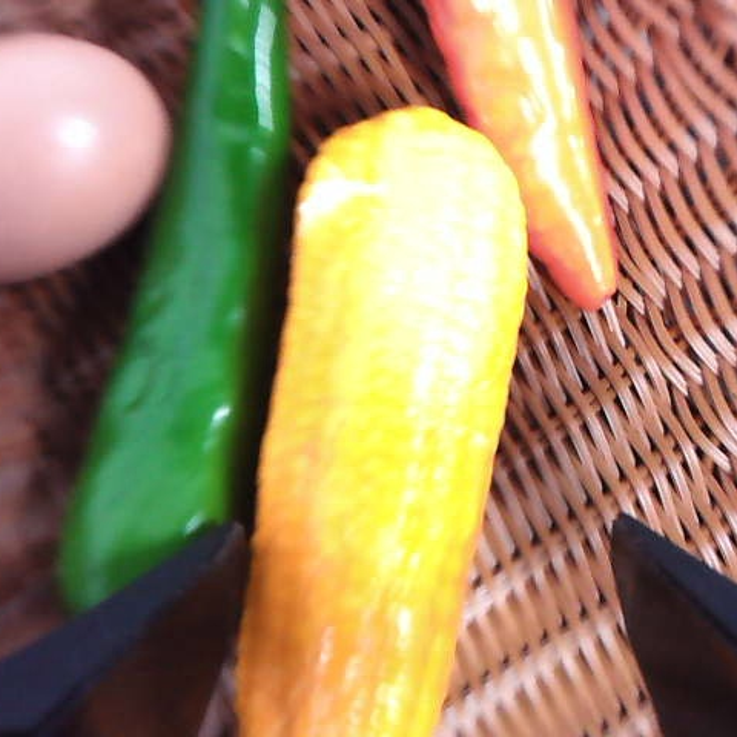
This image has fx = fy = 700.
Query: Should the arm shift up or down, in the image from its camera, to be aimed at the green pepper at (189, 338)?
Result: up
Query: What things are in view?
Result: Yellow corn, green pepper, red-orange pepper, pinkish egg, woven wicker surface, black gripper jaws
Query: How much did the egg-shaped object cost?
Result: Can't tell from the photo.
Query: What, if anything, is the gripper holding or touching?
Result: The gripper's jaws are open around a yellow object, but it doesn't appear to be gripped.
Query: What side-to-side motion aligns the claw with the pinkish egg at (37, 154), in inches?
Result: left 3.0 inches
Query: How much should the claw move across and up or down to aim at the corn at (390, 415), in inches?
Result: left 0.3 inches, up 0.9 inches
